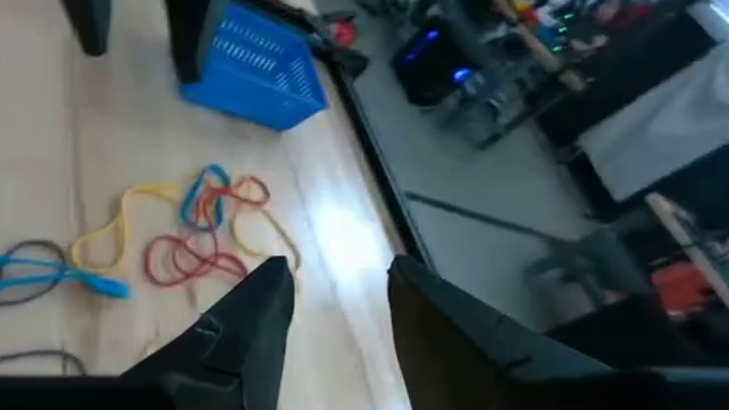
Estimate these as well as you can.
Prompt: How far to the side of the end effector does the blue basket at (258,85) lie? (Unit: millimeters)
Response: I'd say 52 millimeters to the left.

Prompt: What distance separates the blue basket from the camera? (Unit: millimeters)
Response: It's roughly 428 millimeters from the lens.

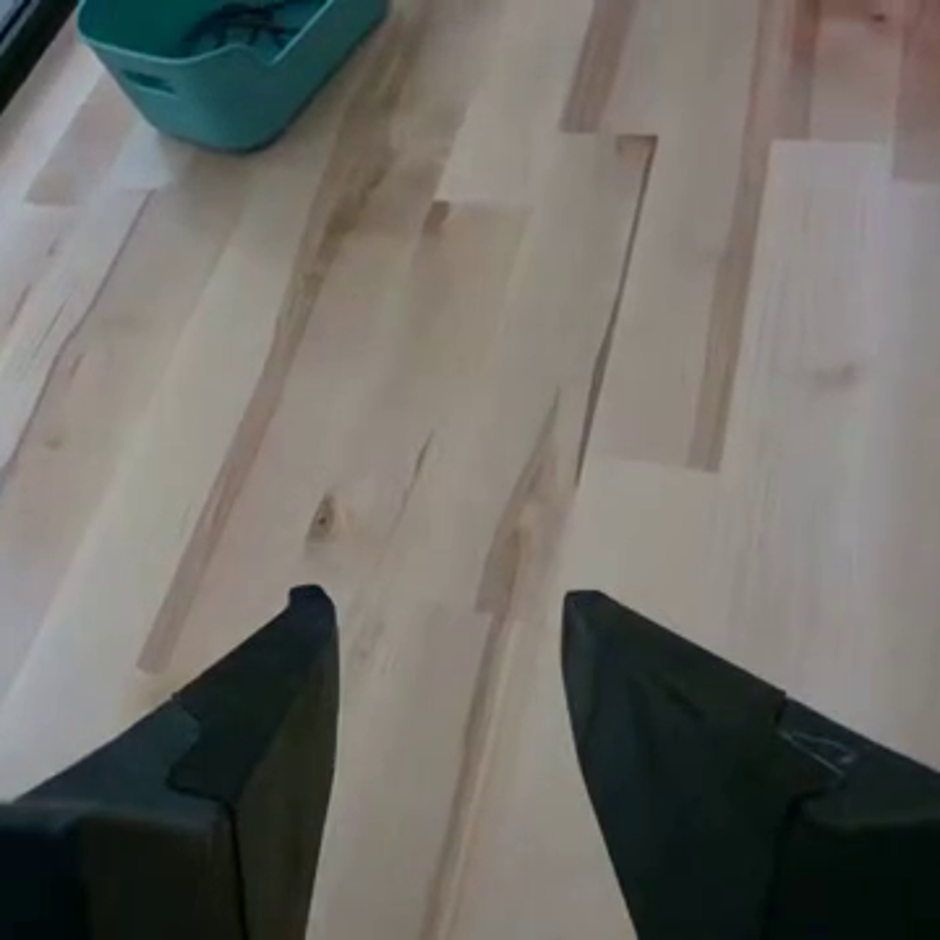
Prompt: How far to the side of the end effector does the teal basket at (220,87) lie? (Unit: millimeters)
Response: I'd say 79 millimeters to the left.

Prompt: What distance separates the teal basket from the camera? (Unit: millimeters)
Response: It's roughly 369 millimeters from the lens.

